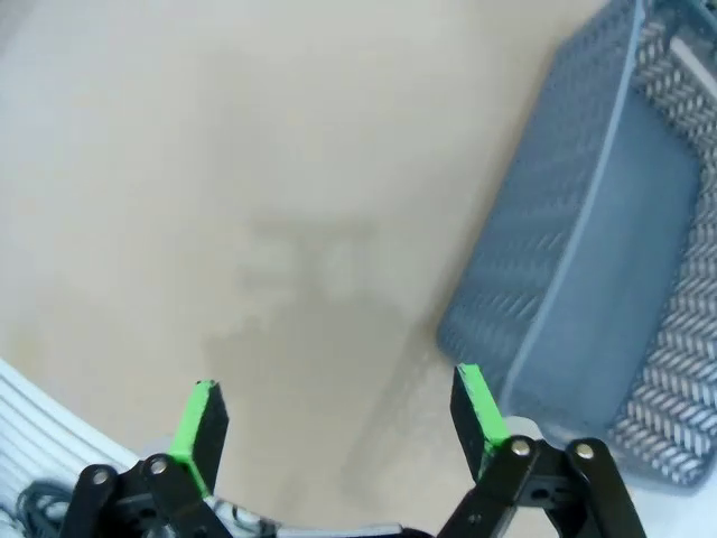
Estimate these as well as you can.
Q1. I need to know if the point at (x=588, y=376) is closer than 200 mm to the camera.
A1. No.

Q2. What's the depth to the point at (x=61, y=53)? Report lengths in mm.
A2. 231

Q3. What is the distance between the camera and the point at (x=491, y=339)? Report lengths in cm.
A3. 20.3

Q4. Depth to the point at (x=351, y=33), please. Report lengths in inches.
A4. 10.1

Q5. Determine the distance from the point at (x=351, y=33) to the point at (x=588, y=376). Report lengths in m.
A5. 0.327

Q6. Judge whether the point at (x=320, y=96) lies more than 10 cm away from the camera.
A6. Yes.

